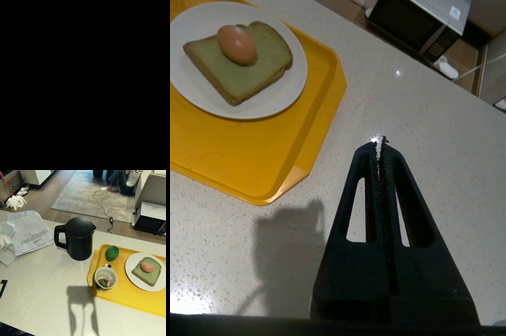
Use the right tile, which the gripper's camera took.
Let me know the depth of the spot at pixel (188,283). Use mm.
351 mm
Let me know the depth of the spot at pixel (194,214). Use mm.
377 mm
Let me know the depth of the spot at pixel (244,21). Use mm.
472 mm
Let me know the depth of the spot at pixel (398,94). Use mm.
551 mm
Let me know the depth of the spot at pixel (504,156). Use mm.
593 mm
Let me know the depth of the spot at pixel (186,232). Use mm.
368 mm
